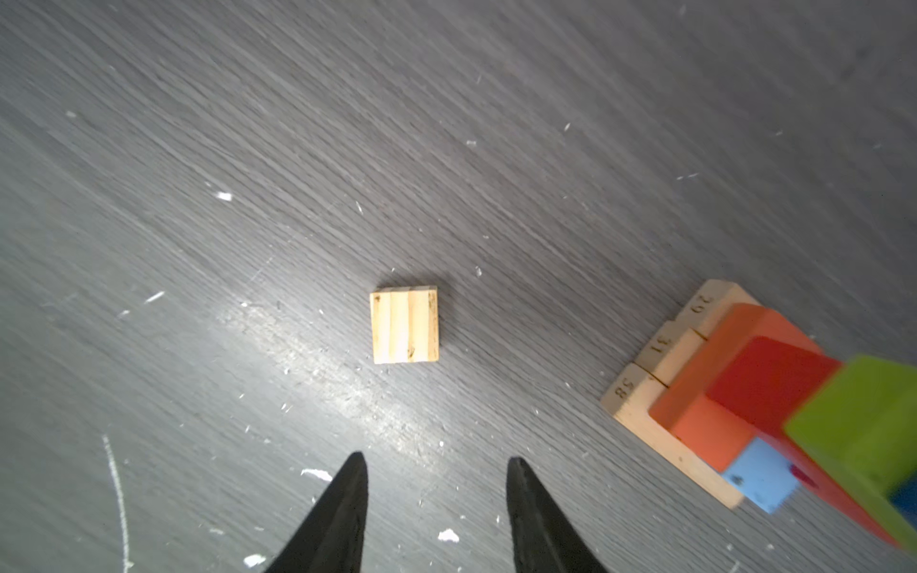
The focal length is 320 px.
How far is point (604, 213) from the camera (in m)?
0.142
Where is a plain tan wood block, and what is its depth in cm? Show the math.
Position in the image: (673, 344)
Edges: (650, 373), (689, 325)
Size in the image = √((689 − 650)² + (373 − 325)²) = 62 px
Actual size ≈ 2.5 cm
Distance = focal length × actual size / size in the image = 320 × 2.5 / 62 = 12.9 cm
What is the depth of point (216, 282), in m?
0.150
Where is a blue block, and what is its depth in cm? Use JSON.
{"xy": [759, 474], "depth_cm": 12.7}
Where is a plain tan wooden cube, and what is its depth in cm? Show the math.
Position in the image: (406, 307)
Edges: (403, 287), (407, 361)
Size in the image = √((407 − 403)² + (361 − 287)²) = 74 px
Actual size ≈ 3.0 cm
Distance = focal length × actual size / size in the image = 320 × 3.0 / 74 = 13.0 cm
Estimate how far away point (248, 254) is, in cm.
14.8
